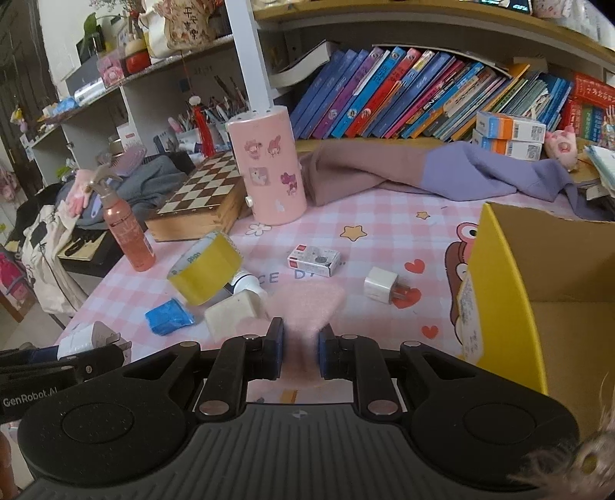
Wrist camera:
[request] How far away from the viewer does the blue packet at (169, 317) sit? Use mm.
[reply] Approx. 291 mm.
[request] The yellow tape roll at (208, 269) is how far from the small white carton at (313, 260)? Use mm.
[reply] Approx. 118 mm.
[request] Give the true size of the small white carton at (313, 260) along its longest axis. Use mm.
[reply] Approx. 61 mm.
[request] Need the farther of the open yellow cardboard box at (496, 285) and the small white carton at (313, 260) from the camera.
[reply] The small white carton.
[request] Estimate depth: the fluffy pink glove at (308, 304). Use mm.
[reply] Approx. 133 mm.
